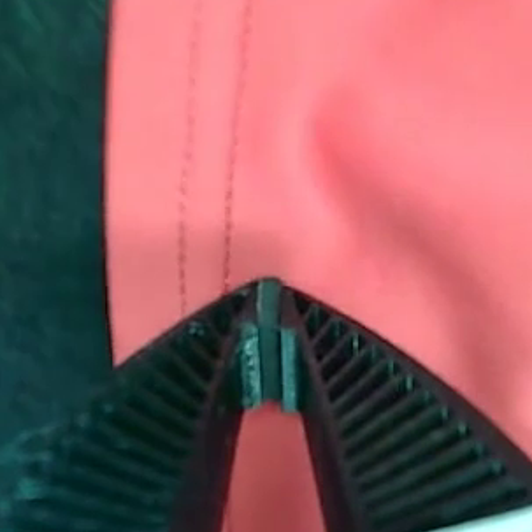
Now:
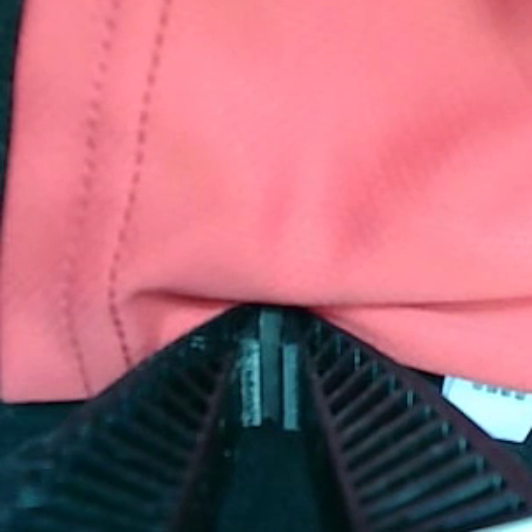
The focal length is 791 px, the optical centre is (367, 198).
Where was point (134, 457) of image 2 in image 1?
on the gripper
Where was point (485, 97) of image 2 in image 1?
out of view
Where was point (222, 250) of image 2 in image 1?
out of view
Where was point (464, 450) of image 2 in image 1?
on the gripper
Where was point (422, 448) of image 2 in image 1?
on the gripper
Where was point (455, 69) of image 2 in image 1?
out of view
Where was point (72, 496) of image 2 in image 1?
on the gripper
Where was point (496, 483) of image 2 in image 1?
on the gripper
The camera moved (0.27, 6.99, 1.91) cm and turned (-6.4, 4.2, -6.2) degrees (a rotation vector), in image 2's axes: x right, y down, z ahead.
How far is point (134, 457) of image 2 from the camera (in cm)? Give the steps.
In image 1: it moves with the camera, so can't triangulate
Estimated depth ≈ 9.1 cm
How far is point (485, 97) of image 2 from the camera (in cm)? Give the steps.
In image 1: out of view, so can't triangulate
Estimated depth ≈ 13.0 cm
